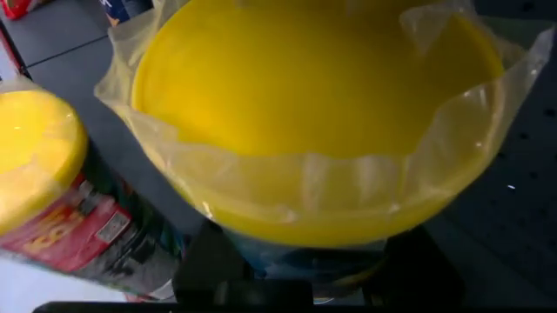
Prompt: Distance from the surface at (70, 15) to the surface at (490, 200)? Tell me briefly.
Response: Somewhere around 28.7 in.

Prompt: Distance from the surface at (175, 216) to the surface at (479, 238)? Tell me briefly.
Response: Somewhere around 12.6 in.

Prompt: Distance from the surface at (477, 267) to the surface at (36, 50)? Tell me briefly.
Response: Somewhere around 27.7 in.

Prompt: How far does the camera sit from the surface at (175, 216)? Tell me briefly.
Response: It's roughly 12.2 in from the lens.

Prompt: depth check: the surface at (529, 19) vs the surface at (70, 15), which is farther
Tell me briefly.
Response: It's the surface at (70, 15).

